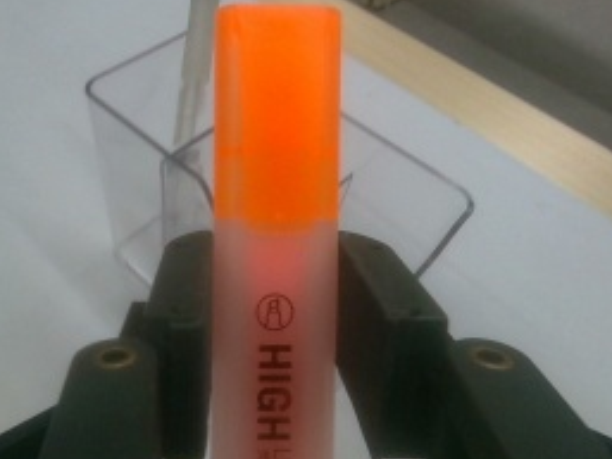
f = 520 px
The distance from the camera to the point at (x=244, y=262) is 8 centimetres.
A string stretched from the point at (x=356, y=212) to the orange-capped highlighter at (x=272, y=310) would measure 13 centimetres.
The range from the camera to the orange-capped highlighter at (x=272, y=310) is 8 centimetres.
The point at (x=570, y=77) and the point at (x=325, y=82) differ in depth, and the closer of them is the point at (x=325, y=82).
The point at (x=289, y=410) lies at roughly 8 centimetres from the camera.
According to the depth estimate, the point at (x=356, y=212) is 20 centimetres from the camera.
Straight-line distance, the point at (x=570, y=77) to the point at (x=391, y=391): 197 centimetres.
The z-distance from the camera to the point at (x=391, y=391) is 7 centimetres.
